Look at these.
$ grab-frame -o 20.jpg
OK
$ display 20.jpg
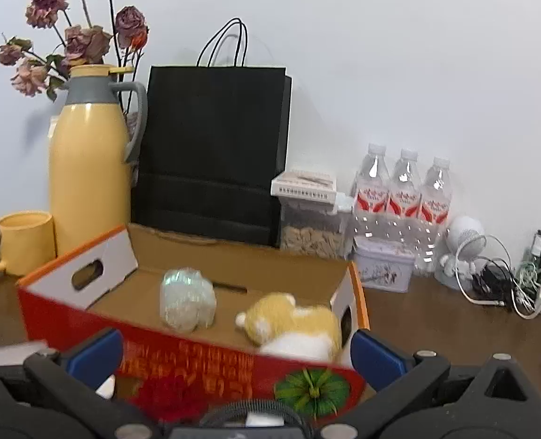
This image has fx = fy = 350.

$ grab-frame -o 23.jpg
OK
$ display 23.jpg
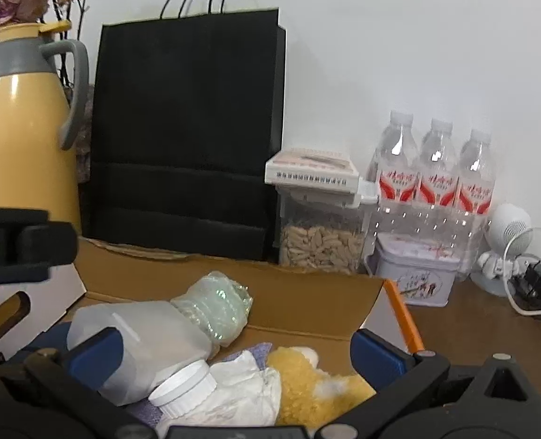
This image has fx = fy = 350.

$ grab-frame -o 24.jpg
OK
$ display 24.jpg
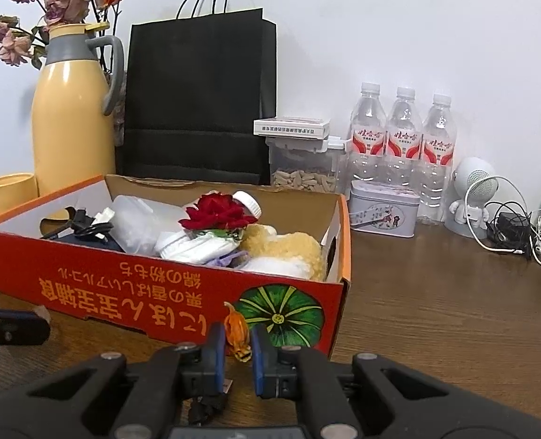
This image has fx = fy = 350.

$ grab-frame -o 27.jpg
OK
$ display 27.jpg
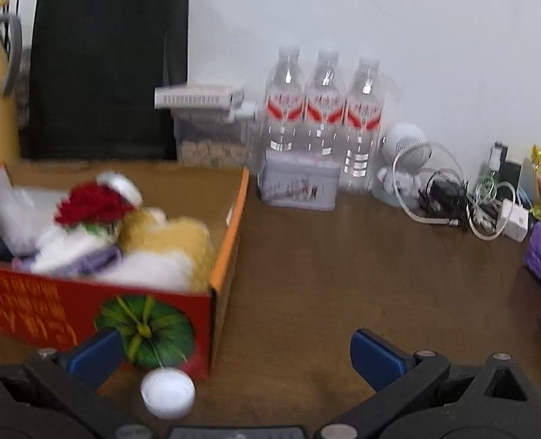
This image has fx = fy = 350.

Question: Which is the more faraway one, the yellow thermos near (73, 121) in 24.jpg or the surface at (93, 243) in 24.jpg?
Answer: yellow thermos near (73, 121) in 24.jpg

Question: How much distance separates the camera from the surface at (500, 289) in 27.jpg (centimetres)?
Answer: 33.5

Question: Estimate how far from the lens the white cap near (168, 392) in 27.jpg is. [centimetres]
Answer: 17.2

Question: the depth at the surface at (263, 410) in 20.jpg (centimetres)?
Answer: 23.9

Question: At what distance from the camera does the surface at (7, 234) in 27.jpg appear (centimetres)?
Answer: 24.3

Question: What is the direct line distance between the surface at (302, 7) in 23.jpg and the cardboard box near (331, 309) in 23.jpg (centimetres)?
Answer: 42.2

